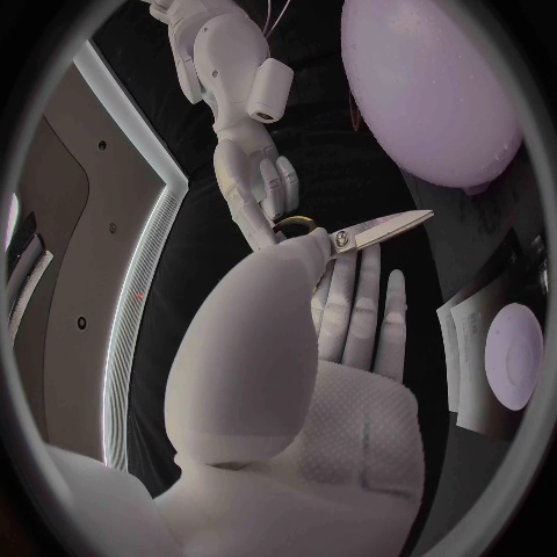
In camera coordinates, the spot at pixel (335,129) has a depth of 84.8 centimeters.
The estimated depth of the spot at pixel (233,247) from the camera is 82.9 centimeters.
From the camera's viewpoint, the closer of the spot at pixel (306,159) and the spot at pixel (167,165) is the spot at pixel (306,159).
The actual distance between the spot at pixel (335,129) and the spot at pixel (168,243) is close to 151.4 centimeters.
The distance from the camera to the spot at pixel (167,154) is 108.7 centimeters.
